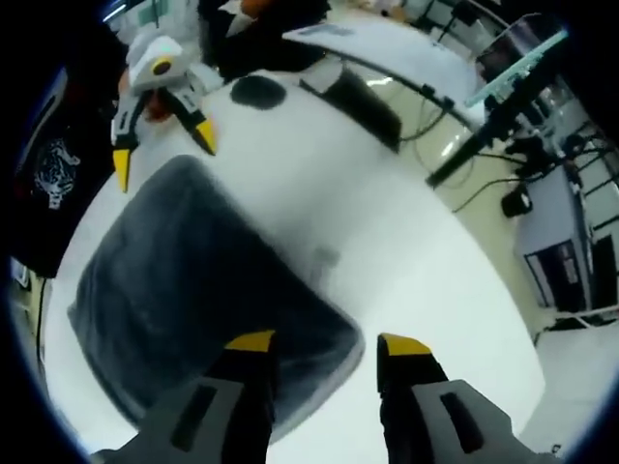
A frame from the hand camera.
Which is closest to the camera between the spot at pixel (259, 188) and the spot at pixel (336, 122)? The spot at pixel (259, 188).
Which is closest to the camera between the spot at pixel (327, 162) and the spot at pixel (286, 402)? The spot at pixel (286, 402).
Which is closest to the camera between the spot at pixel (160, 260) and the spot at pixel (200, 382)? The spot at pixel (200, 382).
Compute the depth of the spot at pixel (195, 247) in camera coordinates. 18.9 cm.
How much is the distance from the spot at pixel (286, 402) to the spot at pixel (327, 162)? 27.8 cm.
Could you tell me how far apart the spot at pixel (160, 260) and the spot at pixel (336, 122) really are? 29.5 cm.
